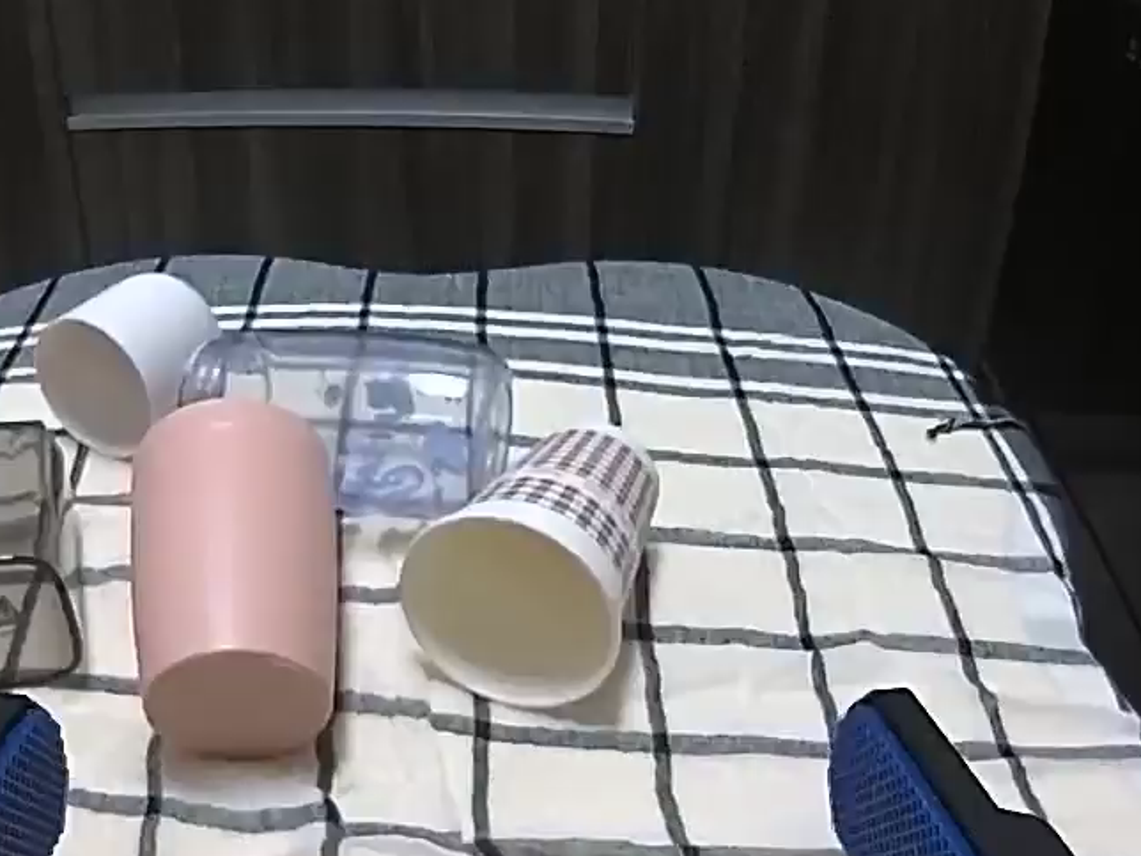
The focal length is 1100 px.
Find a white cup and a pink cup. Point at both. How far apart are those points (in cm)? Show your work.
White cup: pixel (514, 587), depth ≈ 33.6 cm
Pink cup: pixel (238, 564), depth ≈ 32.8 cm
Difference across the image ≈ 8.5 cm
Depth difference = 33.6 - 32.8 = 0.8 cm
Total distance = √(difference across the image² + depth difference²) = √(8.5² + 0.8²) = 8.5 cm
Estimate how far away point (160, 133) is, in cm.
109.7
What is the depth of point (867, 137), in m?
1.021
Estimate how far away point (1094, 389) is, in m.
0.838
